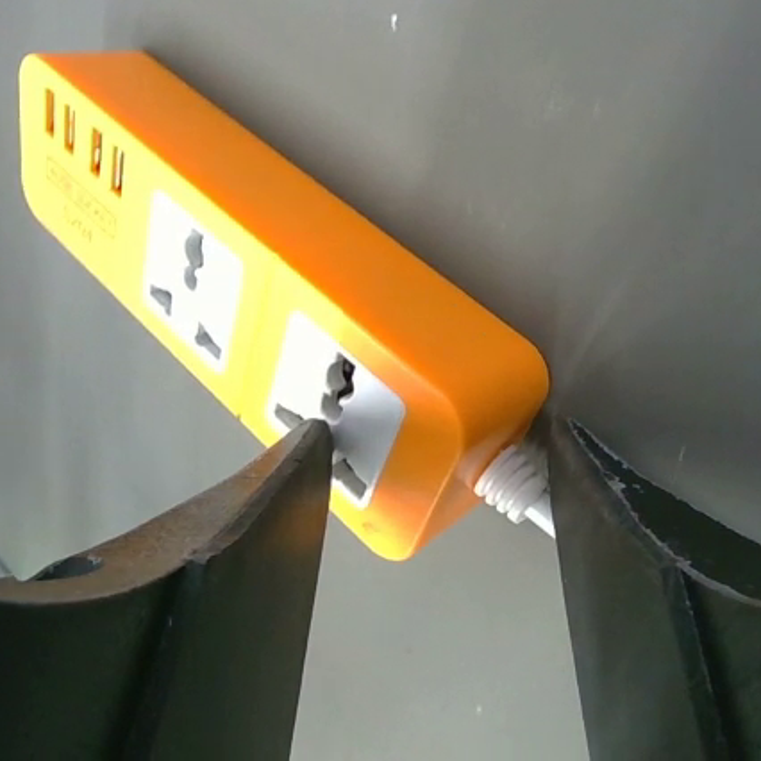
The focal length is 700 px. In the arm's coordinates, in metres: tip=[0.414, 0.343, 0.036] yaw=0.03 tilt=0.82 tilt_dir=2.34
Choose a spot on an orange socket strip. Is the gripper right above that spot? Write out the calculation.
Orange socket strip: pixel (284, 301)
Where the gripper would land: (439, 433)
Error right in the picture ≈ -0.027 m
Error up in the picture ≈ 0.028 m
Picture right, in the arm's axes = (cos(yaw), sin(yaw)) = (cos(0.03), sin(0.03)) = (1.000, 0.030)
Picture up, in the arm's axes = (-sin(yaw), cos(yaw)) = (-0.030, 1.000)
Move = error right · picture right + error up · picture up = -0.027 · (1.000, 0.030) + 0.028 · (-0.030, 1.000) = (-0.028, 0.027) m
Target = tip + move = (0.414, 0.343) + (-0.028, 0.027) = (0.386, 0.370) m
Length of the move = √((-0.028)² + 0.027²) = 0.039 m
Lined up (within 0.02 m)? 0.039 ≥ 0.02, so no
